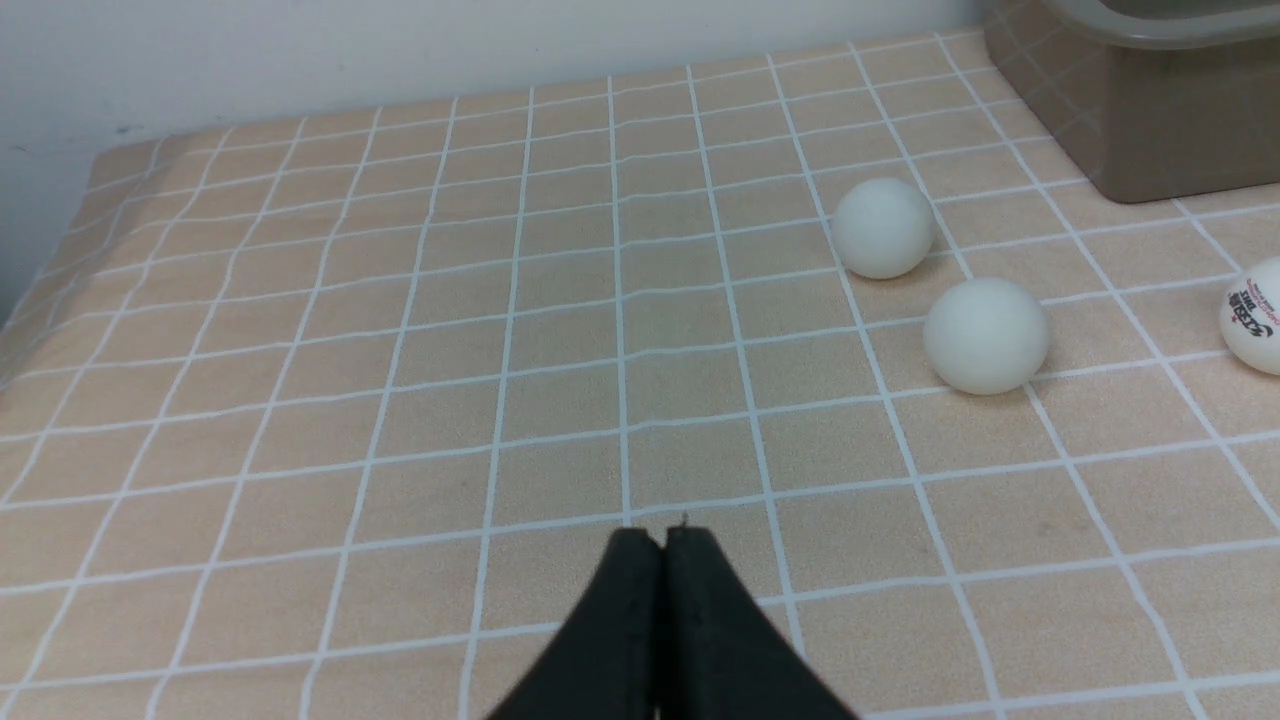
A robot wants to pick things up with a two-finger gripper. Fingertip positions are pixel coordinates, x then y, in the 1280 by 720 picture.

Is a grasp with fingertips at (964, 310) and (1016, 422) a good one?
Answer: Yes

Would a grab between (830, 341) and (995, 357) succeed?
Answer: No

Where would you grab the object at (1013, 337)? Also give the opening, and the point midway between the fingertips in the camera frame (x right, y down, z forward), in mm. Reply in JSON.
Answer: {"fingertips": [[900, 380], [1063, 341]], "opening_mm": 60, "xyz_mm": [118, -4, 317]}

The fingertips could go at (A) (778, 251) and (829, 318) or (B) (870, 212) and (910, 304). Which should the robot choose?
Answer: B

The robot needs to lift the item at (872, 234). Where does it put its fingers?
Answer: [[823, 266], [940, 238]]

